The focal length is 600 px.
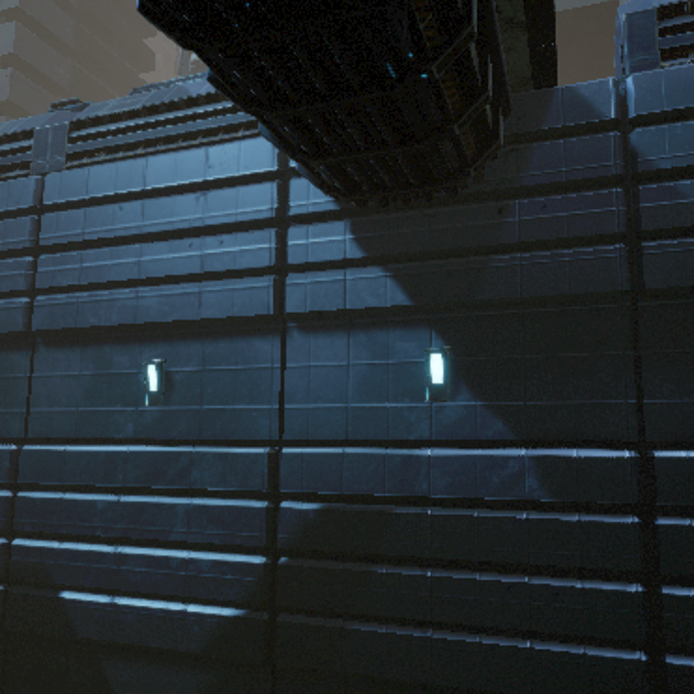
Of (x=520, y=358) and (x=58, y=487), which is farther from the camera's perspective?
(x=58, y=487)

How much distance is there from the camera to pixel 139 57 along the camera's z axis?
1846 inches

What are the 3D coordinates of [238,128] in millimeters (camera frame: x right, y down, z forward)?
(-2251, -4583, 12814)

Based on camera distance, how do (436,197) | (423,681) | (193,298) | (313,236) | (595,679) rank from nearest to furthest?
(595,679)
(423,681)
(436,197)
(313,236)
(193,298)

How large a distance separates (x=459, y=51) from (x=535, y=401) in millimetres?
5208

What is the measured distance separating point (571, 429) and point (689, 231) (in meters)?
3.47

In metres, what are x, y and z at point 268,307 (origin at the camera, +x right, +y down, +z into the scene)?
(-1.43, -0.71, 11.15)

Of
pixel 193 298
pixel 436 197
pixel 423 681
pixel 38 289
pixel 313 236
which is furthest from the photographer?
pixel 38 289

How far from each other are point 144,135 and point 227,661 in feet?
35.2

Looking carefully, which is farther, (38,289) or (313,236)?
(38,289)

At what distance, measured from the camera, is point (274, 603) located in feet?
34.2

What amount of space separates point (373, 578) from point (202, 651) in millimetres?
3452

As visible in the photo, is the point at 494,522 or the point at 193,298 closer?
the point at 494,522

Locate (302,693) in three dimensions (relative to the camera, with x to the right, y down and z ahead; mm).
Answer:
(-739, 5820, 9966)

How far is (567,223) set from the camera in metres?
9.44

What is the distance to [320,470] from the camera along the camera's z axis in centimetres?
1026

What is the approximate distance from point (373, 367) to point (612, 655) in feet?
18.6

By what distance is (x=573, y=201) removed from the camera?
372 inches

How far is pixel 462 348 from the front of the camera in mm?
9932

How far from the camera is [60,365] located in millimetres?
12968

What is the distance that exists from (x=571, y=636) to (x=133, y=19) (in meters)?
52.3

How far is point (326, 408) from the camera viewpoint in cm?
1064

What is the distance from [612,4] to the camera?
24.5 metres
